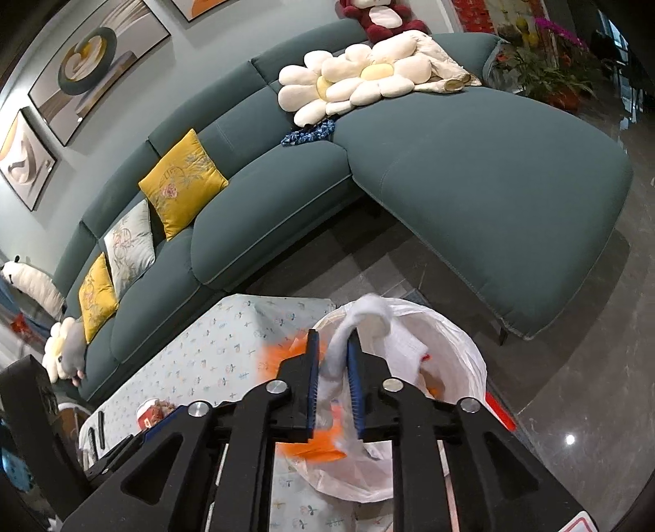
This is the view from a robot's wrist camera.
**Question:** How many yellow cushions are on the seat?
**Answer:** Two

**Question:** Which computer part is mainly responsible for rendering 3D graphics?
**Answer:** The graphics card (GPU)

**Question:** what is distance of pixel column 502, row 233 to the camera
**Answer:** 15.1 inches.

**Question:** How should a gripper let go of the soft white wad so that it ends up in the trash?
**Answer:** Keep it over the opening of the lined bin, then open the jaws so it drops inside.

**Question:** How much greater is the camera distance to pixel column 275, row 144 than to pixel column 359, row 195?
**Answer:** 7.7 inches.

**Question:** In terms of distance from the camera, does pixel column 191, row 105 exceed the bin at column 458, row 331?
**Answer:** Yes.

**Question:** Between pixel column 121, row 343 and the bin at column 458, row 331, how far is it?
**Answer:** 52.1 inches.

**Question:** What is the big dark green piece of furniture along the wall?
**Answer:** It is a sectional sofa.

